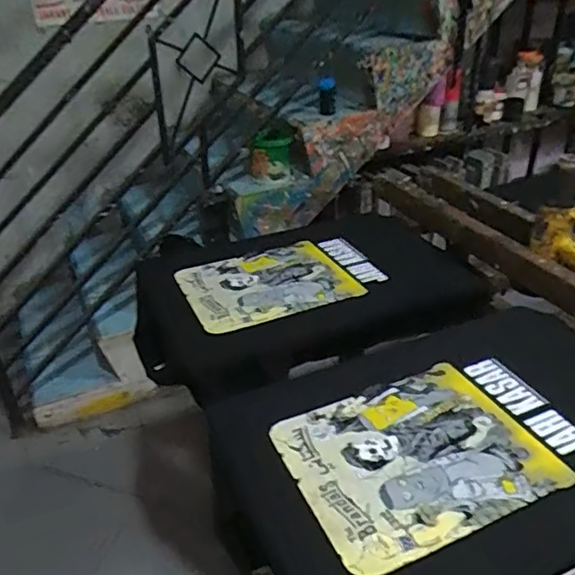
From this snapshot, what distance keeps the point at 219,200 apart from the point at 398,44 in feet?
2.627

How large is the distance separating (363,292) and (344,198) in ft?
3.634

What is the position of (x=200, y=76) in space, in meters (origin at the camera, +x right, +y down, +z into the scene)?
(-0.297, -0.716, 1.901)

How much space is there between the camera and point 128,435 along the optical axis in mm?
1941

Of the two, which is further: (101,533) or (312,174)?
(312,174)

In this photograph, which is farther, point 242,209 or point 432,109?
point 432,109

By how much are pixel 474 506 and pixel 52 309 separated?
1.805 metres

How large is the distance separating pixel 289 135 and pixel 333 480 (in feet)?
4.594

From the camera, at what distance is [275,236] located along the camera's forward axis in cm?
124.1

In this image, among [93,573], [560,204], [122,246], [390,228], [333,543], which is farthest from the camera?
[122,246]

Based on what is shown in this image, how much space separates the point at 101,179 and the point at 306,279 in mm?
1514

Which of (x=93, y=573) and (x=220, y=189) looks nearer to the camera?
(x=93, y=573)

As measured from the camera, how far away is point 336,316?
1029 millimetres

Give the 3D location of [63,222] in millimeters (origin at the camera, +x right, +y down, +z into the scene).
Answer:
(-815, -235, 2037)

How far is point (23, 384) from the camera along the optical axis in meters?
1.984

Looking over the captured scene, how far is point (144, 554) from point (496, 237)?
4.435ft

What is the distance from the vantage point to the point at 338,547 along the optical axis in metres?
0.615

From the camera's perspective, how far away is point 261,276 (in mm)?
1097

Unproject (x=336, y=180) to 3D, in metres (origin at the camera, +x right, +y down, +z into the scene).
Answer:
(0.178, -0.386, 2.015)

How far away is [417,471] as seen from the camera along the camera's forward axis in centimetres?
70.2

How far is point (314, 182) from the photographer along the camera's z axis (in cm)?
198.9

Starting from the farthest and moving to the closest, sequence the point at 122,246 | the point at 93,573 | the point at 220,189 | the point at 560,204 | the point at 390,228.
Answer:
the point at 122,246
the point at 220,189
the point at 93,573
the point at 390,228
the point at 560,204

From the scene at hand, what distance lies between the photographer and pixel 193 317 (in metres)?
1.008
